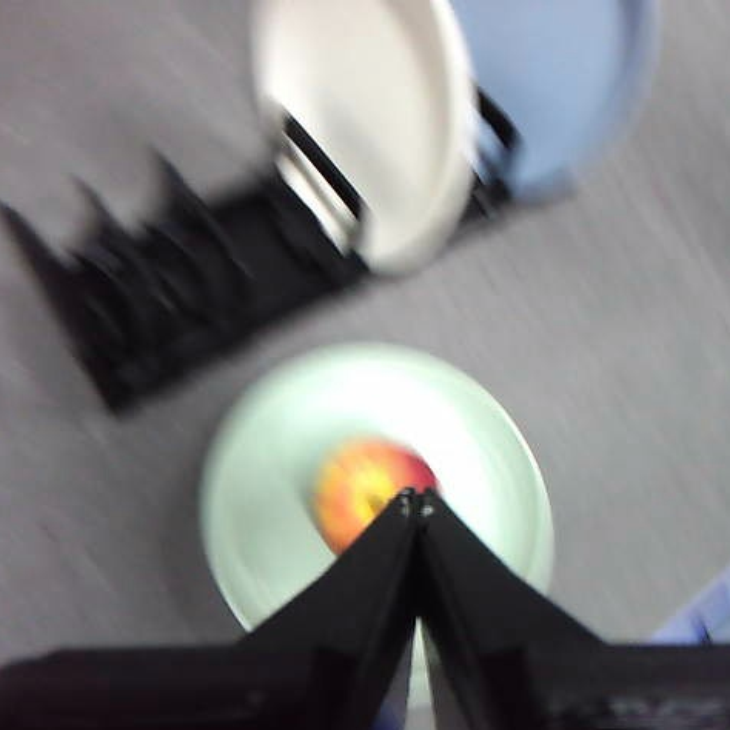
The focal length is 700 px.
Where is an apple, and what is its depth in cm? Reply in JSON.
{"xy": [364, 481], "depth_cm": 38.6}
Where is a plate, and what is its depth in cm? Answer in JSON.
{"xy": [484, 448], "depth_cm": 45.0}
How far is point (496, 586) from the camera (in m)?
0.092
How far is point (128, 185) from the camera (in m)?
0.549
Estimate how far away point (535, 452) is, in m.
0.470
